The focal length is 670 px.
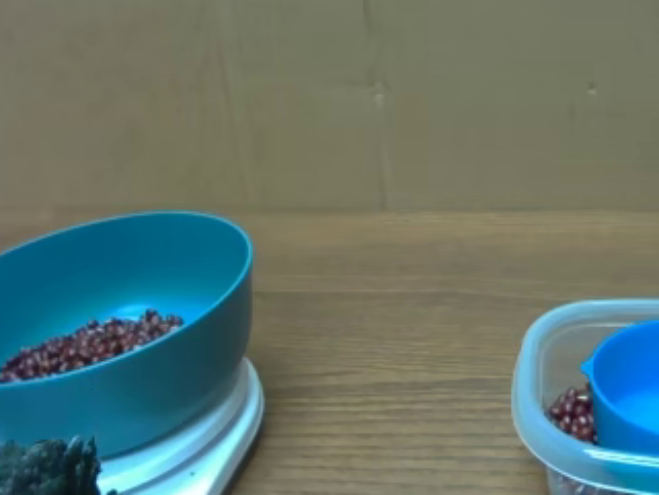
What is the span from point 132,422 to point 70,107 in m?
0.498

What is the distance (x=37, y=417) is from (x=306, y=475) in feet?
0.437

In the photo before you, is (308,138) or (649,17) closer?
(649,17)

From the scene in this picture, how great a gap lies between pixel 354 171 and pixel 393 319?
214 mm

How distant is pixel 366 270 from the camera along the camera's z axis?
55.0cm

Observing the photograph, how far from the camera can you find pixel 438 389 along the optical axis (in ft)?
1.311

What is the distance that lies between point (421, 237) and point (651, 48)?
0.251 m

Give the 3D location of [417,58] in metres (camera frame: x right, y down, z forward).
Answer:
(0.079, -0.167, 0.581)

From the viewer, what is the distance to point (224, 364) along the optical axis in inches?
13.34

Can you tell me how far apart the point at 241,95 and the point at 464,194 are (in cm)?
23.4

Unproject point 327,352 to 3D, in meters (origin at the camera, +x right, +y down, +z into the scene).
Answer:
(0.001, 0.070, 0.454)

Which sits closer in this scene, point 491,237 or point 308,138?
point 491,237

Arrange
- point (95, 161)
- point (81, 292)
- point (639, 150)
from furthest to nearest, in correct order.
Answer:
1. point (95, 161)
2. point (639, 150)
3. point (81, 292)

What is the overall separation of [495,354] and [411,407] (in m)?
0.072

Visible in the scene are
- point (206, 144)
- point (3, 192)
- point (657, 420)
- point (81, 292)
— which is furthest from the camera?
point (3, 192)

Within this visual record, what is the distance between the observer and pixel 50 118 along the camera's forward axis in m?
0.735

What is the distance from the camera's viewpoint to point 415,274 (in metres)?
0.531

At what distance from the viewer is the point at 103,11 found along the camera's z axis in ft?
2.173

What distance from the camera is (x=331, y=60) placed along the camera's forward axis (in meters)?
0.608

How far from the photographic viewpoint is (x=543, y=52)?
54.3 cm

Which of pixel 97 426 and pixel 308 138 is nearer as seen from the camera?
pixel 97 426

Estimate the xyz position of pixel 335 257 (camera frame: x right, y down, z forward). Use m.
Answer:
(0.008, 0.009, 0.578)

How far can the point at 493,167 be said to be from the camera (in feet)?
1.969
